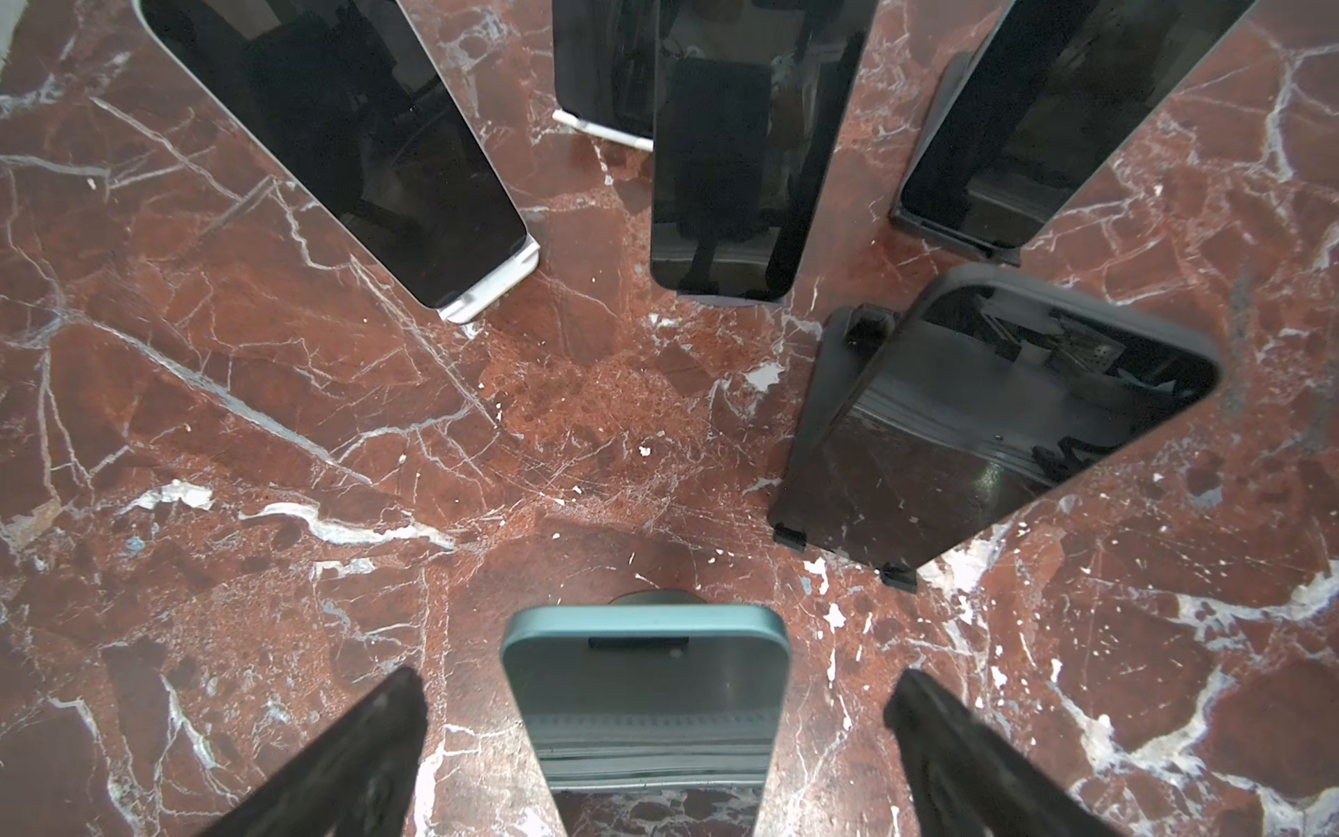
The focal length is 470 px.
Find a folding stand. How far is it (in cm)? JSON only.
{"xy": [999, 413], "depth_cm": 13.9}
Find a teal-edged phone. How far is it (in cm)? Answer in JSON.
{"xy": [646, 695], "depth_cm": 12.0}
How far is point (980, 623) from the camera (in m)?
0.239
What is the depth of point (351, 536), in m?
0.263
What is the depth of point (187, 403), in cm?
28.2
